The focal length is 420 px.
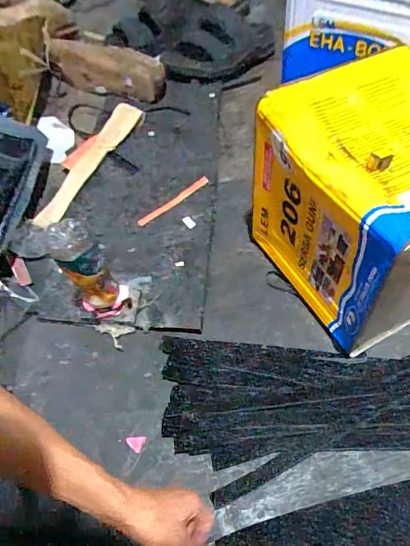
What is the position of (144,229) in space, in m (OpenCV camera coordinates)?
(-0.090, -0.055, 0.725)

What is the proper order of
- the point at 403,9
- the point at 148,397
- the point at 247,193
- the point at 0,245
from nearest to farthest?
the point at 148,397, the point at 403,9, the point at 0,245, the point at 247,193

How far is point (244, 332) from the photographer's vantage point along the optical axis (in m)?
0.61

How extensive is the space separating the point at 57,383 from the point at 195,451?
218 mm

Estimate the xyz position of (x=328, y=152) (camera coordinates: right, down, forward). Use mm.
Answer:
(144, -126, 504)

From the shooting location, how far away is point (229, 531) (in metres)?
0.45

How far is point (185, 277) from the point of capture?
668 millimetres

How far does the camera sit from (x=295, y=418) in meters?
0.52

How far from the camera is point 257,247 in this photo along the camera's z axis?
703 millimetres

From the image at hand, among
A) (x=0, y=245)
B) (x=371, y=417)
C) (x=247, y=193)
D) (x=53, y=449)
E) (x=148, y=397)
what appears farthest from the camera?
(x=247, y=193)

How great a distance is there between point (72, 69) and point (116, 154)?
0.20m

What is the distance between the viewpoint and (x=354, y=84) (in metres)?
0.56

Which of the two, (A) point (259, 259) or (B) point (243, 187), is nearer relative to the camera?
(A) point (259, 259)

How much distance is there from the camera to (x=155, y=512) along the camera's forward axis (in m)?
0.38

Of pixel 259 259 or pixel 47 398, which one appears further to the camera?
pixel 259 259

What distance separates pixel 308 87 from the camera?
543 millimetres

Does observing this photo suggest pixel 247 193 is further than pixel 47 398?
Yes

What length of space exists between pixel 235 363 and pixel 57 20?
807 millimetres

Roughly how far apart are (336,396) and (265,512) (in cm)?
18.2

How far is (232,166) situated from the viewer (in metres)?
0.82

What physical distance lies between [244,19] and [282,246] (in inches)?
30.09

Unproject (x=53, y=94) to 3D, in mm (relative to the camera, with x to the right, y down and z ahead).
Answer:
(-274, -312, 954)
